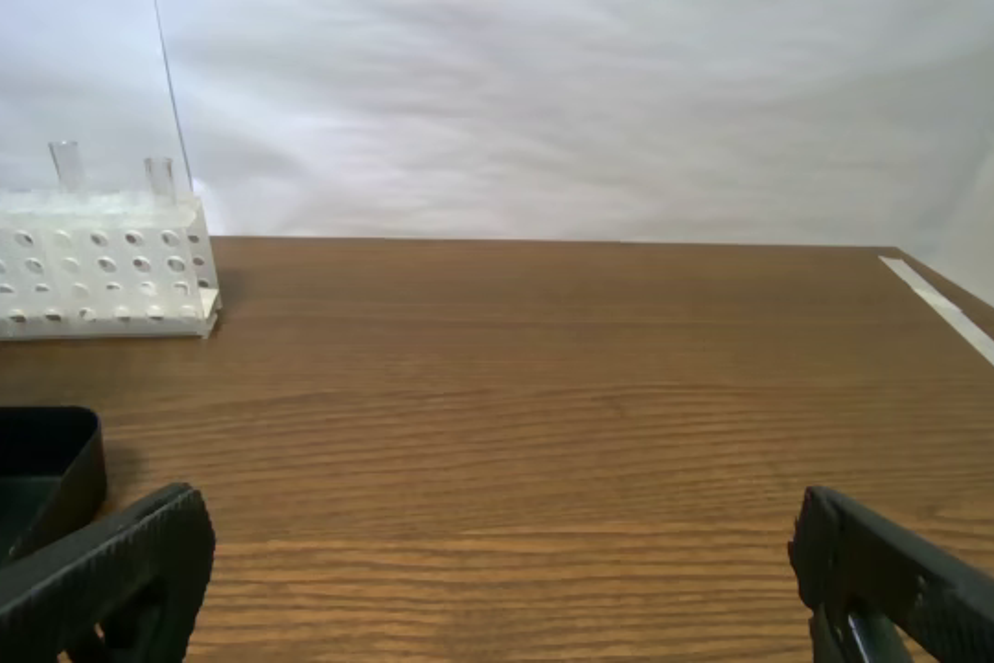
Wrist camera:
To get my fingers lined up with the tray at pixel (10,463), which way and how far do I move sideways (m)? That's 0.266 m left.
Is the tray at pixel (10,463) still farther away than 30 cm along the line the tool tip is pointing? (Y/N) N.
